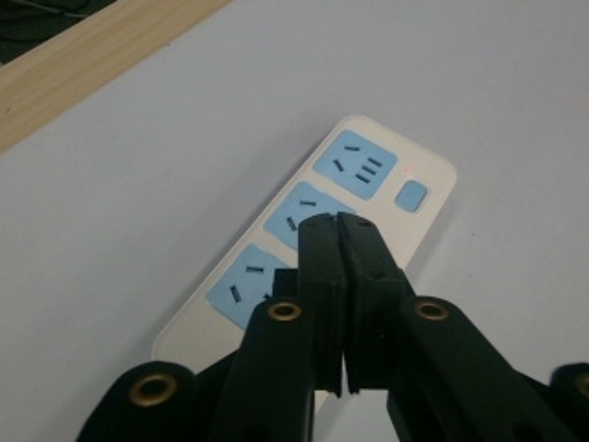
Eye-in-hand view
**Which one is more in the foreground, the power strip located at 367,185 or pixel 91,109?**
The power strip located at 367,185 sits closer.

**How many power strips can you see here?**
Just one.

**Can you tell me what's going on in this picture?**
A black robot gripper with its jaws closed is held over a white power strip with blue socket panels, lying on a pale surface with a wooden strip in the corner.

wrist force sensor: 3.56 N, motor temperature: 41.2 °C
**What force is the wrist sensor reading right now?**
3.56 N

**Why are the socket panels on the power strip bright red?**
They aren't red; they're light blue.

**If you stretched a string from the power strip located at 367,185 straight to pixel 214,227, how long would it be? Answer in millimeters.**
Close to 86 mm.

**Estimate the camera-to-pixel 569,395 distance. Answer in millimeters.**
Pixel 569,395 sits about 54 mm away.

